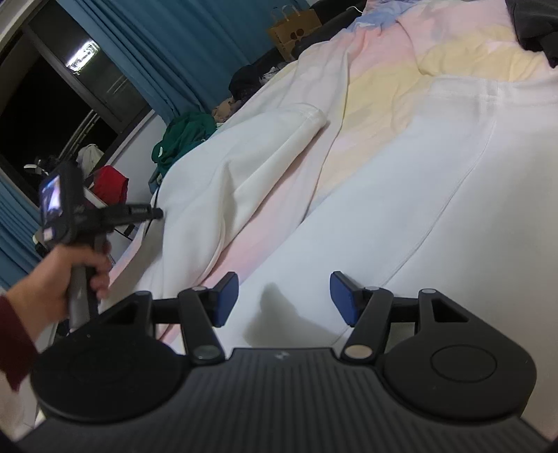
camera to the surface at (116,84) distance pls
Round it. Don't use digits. Four feet
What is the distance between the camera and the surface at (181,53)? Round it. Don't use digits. Four feet
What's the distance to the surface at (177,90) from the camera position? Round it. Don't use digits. Five feet
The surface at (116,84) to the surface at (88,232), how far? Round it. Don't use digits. Six feet
